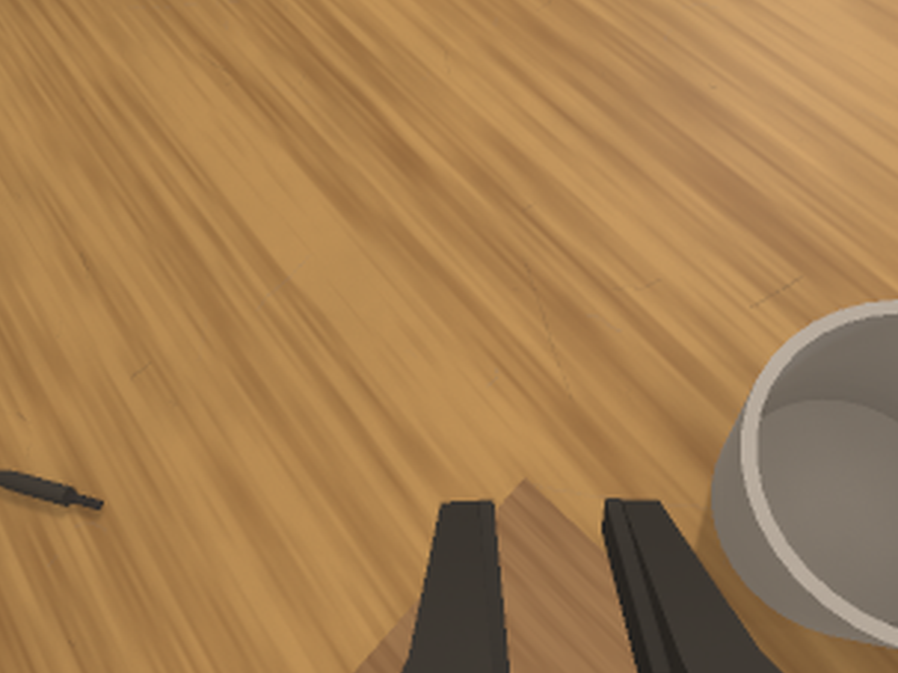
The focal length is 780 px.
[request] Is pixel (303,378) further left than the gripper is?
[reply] Yes.
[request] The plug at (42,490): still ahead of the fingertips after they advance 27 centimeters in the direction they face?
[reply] No.
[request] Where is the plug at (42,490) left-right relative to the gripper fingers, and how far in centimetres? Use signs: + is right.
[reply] -15.8
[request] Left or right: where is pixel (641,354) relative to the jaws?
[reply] right
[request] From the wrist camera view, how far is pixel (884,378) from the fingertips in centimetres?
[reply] 12.9
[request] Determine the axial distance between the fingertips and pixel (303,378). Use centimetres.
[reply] 14.2
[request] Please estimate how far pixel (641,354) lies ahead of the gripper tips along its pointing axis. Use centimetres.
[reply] 12.4
